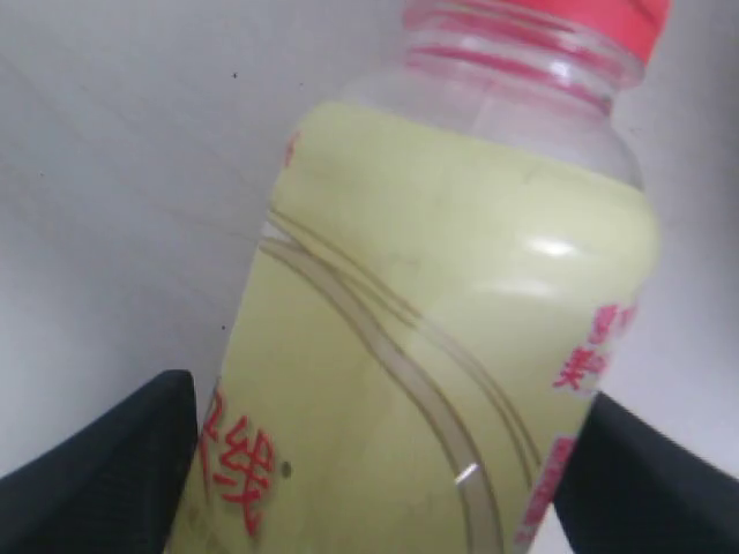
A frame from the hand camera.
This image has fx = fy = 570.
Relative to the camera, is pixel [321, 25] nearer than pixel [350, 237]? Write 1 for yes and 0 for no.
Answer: 0
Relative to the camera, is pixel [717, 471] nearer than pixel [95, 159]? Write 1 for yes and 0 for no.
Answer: 1
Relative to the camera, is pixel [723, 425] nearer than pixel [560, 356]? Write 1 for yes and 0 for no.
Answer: 0
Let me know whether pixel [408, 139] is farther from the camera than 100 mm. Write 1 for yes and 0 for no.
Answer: 0
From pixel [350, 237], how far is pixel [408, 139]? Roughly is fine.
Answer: The distance separating pixel [350, 237] and pixel [408, 139] is roughly 15 mm.
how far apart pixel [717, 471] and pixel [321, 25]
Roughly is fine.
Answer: Taking depth into account, pixel [717, 471] and pixel [321, 25] are 117 mm apart.
